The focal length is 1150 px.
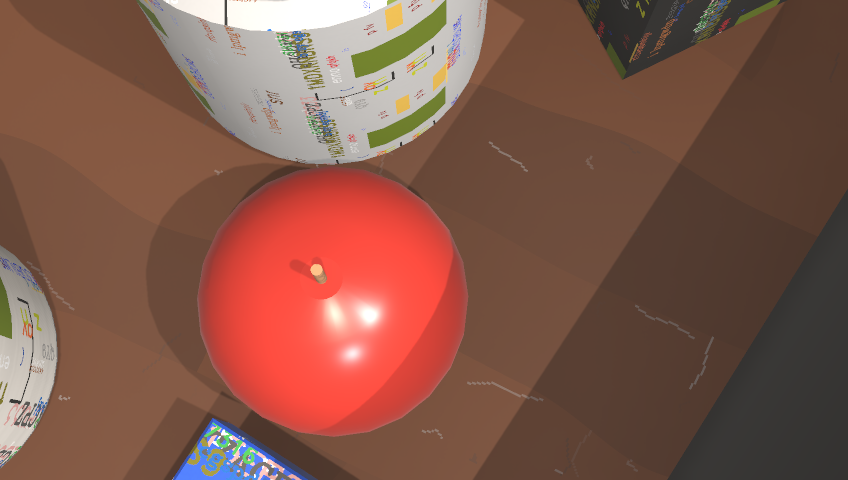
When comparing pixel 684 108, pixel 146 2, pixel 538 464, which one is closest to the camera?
pixel 146 2

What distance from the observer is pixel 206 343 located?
0.271 meters

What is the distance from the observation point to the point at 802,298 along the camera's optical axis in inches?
11.06

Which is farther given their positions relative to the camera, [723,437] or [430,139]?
[430,139]

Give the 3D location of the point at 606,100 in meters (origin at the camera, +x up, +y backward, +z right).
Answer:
(0.039, -0.324, 0.052)

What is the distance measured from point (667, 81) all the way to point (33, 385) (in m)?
0.190

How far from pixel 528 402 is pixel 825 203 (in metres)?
0.099

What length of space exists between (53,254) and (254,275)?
0.089m

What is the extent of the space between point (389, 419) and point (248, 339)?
4.0cm

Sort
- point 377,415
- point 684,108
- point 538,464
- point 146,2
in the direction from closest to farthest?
point 146,2
point 377,415
point 538,464
point 684,108

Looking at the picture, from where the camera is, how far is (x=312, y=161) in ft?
1.025

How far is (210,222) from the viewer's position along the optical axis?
318 mm

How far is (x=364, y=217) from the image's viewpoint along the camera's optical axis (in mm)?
259

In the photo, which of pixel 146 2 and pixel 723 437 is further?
pixel 723 437

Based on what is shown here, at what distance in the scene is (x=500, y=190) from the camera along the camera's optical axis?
1.045 feet

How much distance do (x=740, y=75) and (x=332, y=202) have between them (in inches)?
5.25

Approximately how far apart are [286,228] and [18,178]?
0.348 feet

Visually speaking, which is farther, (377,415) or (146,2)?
(377,415)

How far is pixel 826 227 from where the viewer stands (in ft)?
1.019

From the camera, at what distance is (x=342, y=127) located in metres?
0.284

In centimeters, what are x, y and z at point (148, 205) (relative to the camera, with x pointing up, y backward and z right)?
(1.0, -31.9, -7.7)

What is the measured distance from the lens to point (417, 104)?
0.953 ft

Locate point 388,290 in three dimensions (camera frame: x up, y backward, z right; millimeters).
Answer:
(-11, -254, -8)
